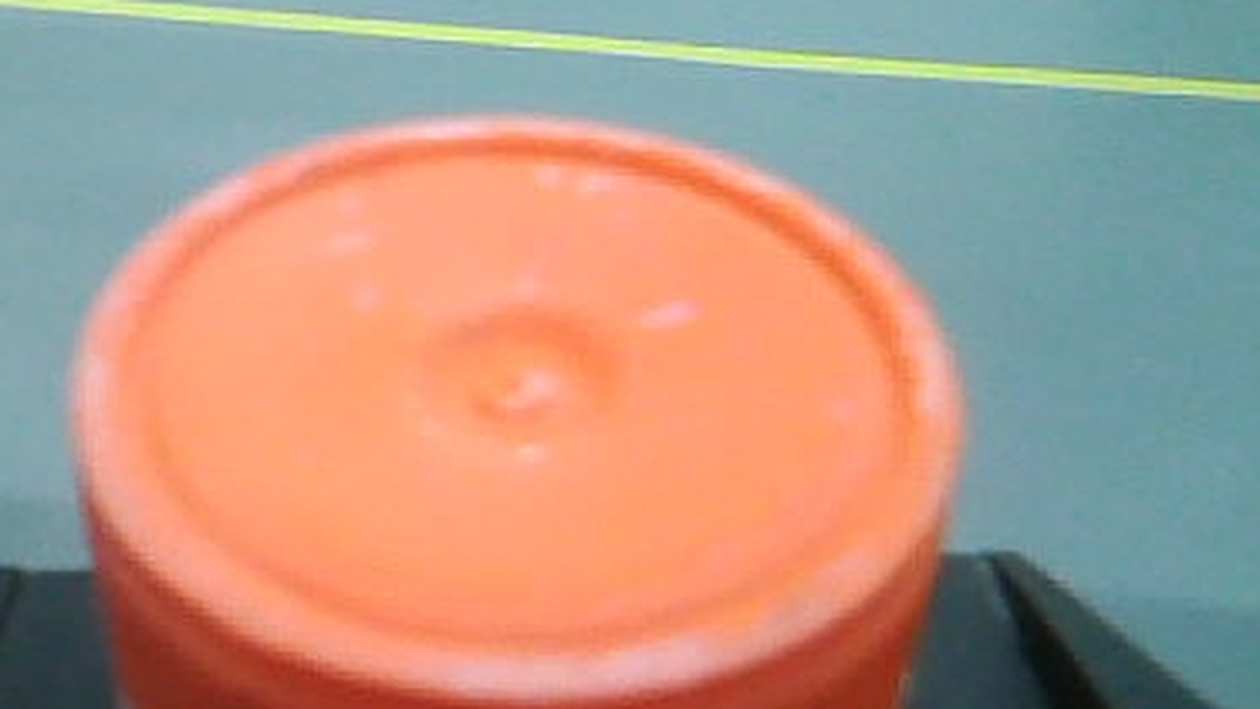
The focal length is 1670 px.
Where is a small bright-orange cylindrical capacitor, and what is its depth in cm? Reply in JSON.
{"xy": [515, 447], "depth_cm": 8.2}
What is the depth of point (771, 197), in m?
0.10
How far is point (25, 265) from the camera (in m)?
2.05
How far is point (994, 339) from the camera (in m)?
1.98
